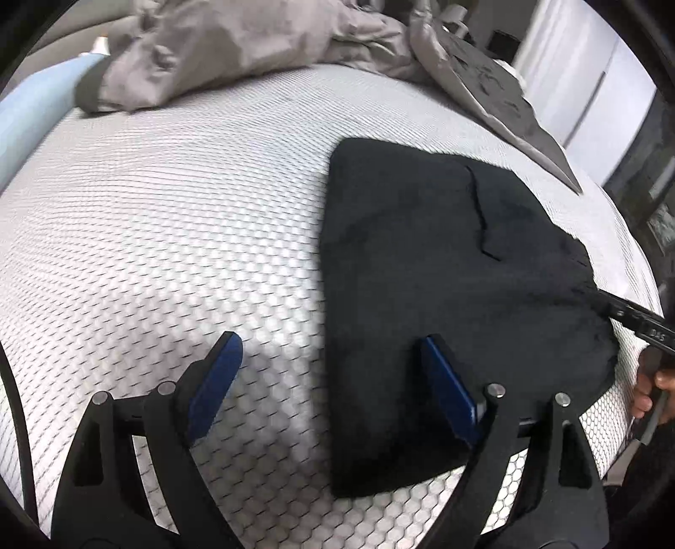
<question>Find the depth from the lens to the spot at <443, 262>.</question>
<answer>Approx. 15.1 centimetres.</answer>
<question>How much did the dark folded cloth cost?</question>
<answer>The photo can't show what the dark cloth cost.</answer>
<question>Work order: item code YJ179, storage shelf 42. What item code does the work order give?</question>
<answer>The item code in the work order is YJ179.</answer>
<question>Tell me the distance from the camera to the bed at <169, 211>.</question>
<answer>Approx. 17.9 centimetres.</answer>
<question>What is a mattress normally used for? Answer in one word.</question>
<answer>Sleeping</answer>
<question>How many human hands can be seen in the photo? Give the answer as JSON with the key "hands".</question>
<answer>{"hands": 1}</answer>
